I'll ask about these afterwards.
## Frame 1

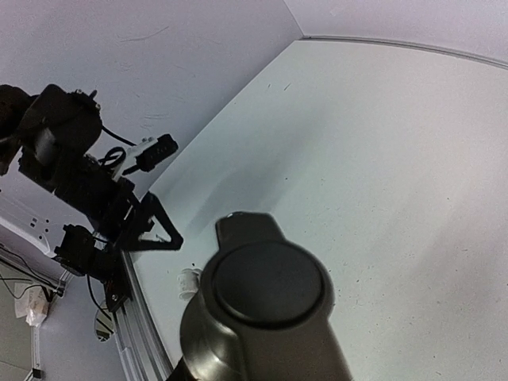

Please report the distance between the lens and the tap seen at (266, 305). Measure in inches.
It's roughly 2.0 in from the lens.
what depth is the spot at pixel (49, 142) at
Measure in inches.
7.4 in.
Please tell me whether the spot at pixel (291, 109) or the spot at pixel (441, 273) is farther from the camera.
My answer is the spot at pixel (291, 109).
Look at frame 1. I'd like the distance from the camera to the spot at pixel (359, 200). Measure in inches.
It's about 13.1 in away.
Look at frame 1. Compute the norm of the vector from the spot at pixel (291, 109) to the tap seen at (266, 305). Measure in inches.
Straight line: 20.2 in.
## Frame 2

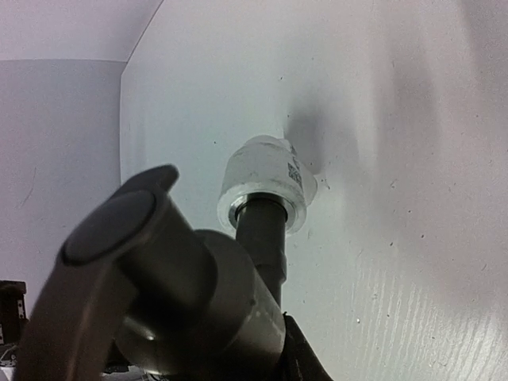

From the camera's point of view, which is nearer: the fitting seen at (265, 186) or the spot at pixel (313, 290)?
The fitting seen at (265, 186), I think.
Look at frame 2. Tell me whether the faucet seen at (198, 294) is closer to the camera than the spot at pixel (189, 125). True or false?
true
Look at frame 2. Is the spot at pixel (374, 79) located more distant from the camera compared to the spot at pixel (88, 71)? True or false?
false
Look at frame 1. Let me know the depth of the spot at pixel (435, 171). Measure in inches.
Close to 11.4 in.
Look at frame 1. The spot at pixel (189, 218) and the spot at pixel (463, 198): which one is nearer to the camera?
Pretty sure it's the spot at pixel (463, 198).
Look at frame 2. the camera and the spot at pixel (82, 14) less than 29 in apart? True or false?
true
